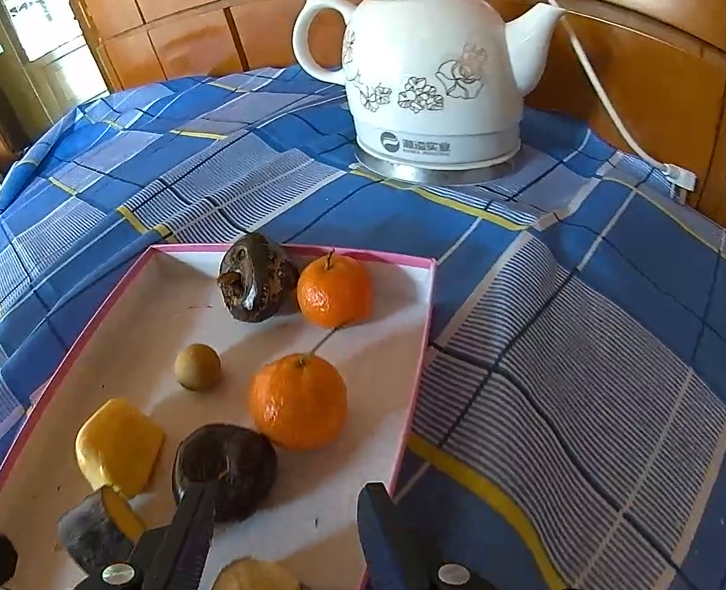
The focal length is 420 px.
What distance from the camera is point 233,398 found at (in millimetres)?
200

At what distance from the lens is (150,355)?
22.7 centimetres

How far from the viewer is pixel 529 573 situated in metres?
0.126

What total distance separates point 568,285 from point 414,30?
0.199 m

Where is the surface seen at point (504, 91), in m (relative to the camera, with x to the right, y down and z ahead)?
(0.111, -0.157, 0.283)

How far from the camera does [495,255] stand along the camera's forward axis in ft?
0.825

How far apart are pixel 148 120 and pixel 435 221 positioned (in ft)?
1.869

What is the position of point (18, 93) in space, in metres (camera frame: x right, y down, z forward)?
(-2.911, -2.090, 2.601)

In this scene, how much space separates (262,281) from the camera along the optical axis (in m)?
0.212

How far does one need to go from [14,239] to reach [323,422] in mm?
500

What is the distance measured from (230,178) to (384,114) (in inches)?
5.83

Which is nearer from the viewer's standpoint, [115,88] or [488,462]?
[488,462]

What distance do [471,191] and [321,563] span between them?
27.2 cm

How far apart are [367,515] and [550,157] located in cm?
37.3

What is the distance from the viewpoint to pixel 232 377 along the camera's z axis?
8.27 inches

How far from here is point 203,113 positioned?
0.564 m

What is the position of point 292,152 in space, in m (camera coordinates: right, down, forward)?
(-0.061, -0.138, 0.386)

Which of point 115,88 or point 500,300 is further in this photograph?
point 115,88

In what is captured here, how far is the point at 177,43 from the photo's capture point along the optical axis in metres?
0.794

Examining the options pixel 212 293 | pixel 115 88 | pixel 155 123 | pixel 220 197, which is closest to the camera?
pixel 212 293

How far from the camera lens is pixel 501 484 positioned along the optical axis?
144 mm

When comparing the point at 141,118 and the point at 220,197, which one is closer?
the point at 220,197

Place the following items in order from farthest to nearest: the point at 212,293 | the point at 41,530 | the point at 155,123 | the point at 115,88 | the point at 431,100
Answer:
the point at 115,88 > the point at 155,123 > the point at 431,100 > the point at 212,293 > the point at 41,530
